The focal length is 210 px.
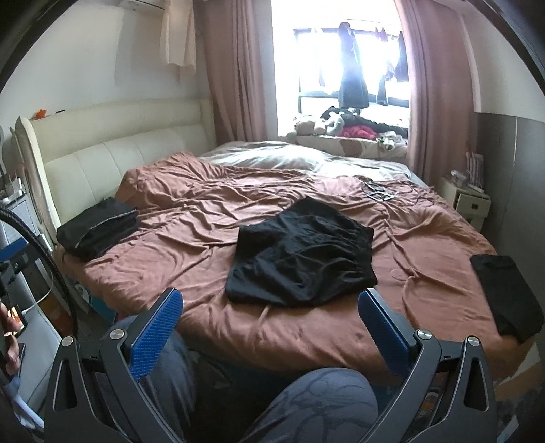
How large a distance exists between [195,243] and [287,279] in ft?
0.93

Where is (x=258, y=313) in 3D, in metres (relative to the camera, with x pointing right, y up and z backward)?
(-0.022, -0.142, -0.366)

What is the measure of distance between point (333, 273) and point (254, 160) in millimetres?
931

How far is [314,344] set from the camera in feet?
1.00

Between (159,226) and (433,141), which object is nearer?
(159,226)

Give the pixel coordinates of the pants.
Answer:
[299,251]

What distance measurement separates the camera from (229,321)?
35.0 cm

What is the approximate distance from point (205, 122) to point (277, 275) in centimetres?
181.2

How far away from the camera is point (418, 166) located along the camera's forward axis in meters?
1.53

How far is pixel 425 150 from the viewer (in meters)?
1.44

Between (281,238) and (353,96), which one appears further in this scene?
(353,96)

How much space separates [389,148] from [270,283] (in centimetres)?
177.3

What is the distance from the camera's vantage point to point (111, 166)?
0.89 meters

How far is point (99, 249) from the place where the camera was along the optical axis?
51.2cm

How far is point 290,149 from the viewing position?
1.31 metres

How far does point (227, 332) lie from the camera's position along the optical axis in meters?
0.34

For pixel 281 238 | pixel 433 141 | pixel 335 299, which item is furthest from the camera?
pixel 433 141

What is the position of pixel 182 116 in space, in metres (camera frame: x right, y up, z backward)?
(-0.713, 0.955, -1.439)
